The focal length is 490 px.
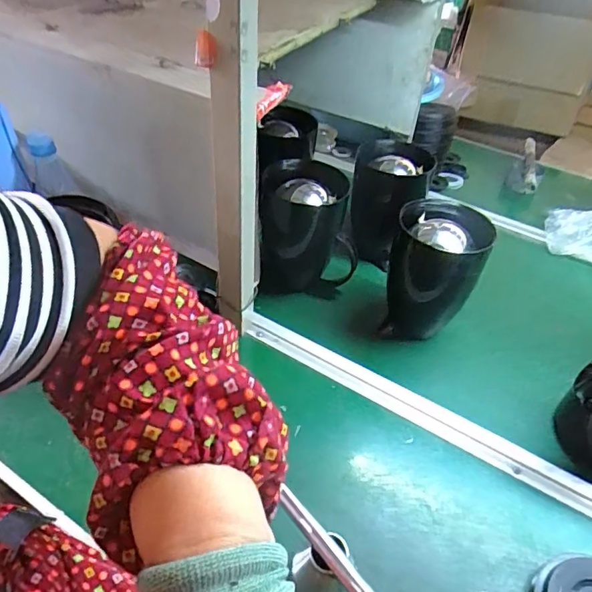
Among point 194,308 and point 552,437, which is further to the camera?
point 552,437

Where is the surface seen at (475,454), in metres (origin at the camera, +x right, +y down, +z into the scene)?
(0.226, 0.199, 0.617)

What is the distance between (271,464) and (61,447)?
1.338 ft

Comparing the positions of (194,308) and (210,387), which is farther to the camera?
(194,308)

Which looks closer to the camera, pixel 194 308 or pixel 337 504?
pixel 194 308

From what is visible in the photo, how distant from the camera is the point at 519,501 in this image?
22.56 inches

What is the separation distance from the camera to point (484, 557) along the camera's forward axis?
0.522m

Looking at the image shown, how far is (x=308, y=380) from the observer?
672mm

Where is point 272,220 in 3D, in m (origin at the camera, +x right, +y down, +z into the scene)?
(-0.035, -0.116, 0.754)

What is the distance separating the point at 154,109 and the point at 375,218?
1.642ft

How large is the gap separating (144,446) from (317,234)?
558mm

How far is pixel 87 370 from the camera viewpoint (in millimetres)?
273

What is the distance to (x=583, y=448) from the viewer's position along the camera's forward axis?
1.995 ft

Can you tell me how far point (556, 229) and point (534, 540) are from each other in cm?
63.7

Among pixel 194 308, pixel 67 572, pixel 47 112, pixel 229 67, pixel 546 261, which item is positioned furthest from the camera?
pixel 546 261

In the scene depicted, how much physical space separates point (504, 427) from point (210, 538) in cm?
57.1

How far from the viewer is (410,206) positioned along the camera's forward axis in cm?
70.8

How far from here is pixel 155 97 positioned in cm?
60.9

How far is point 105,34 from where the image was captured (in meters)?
0.685

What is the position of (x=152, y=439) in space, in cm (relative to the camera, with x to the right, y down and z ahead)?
(-6.6, 6.6, 22.5)

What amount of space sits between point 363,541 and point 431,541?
75 mm

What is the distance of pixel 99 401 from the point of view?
256 millimetres

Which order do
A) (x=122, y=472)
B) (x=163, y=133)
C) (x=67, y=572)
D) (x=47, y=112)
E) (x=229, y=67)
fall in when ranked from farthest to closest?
(x=47, y=112) → (x=163, y=133) → (x=229, y=67) → (x=67, y=572) → (x=122, y=472)
